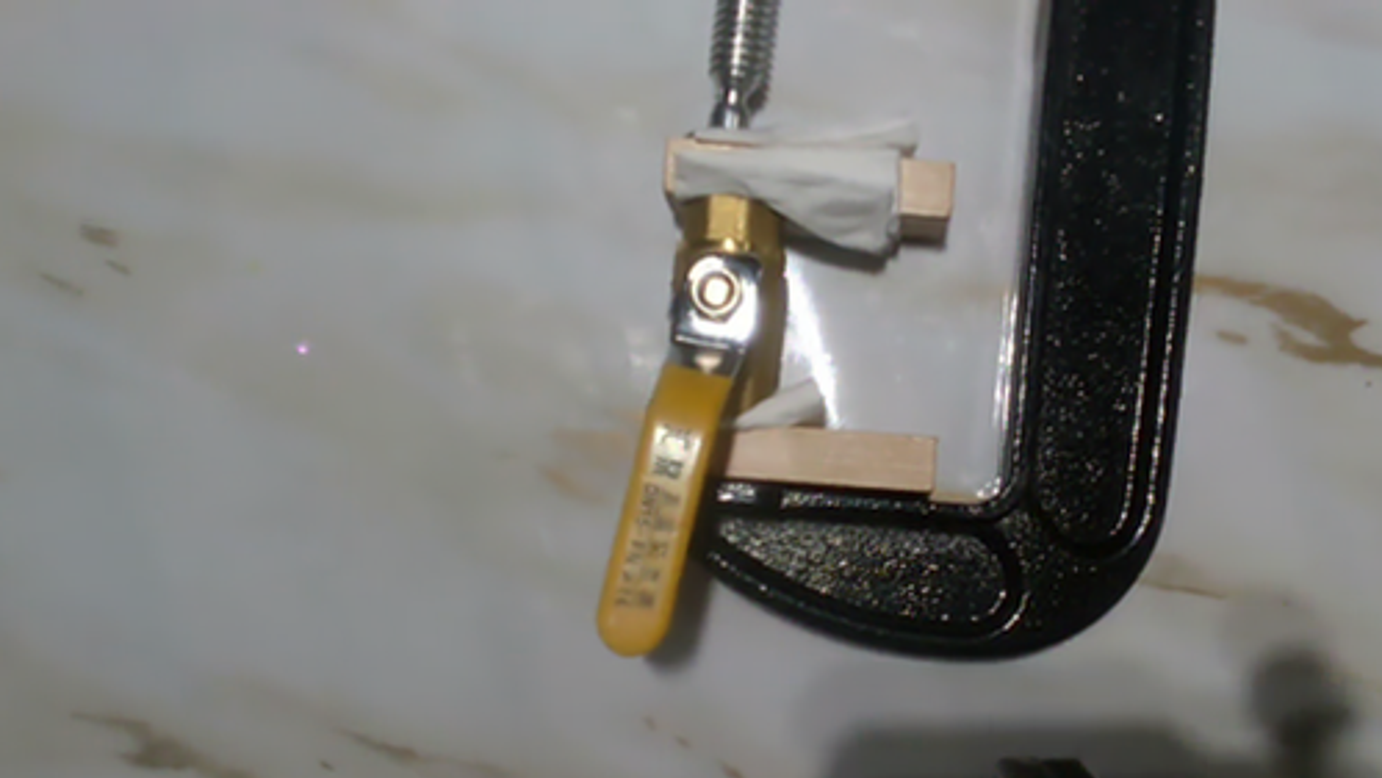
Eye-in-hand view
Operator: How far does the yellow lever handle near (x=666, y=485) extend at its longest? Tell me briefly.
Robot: At its longest, the yellow lever handle near (x=666, y=485) measures roughly 0.068 m.
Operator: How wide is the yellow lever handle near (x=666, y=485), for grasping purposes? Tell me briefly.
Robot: The real width of the yellow lever handle near (x=666, y=485) is roughly 0.016 m.
